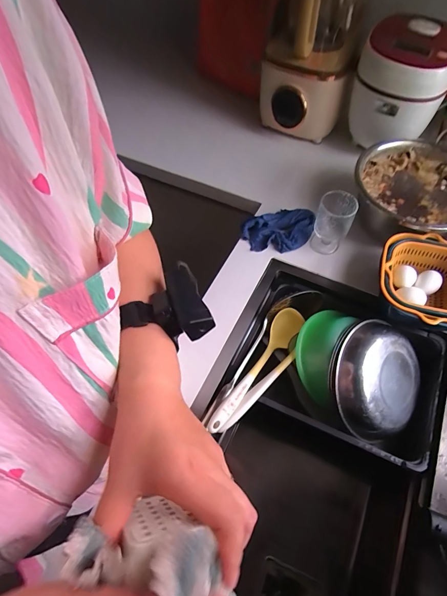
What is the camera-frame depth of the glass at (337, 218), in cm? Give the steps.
Edges: (344, 191), (320, 253)
Real span across the line of sight ≈ 13.4 cm
Span in pixels = √((344 - 320)² + (253 - 191)²) = 66 px
Focal length ≈ 300 px
Depth = focal length × real span / span in pixels = 300 × 13.4 / 66 = 60.9 cm
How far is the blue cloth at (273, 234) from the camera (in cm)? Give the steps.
Edges: (241, 233), (313, 230)
Real span across the line of sight ≈ 15.2 cm
Span in pixels = √((313 - 241)² + (233 - 230)²) = 72 px
Depth = focal length × real span / span in pixels = 300 × 15.2 / 72 = 63.3 cm
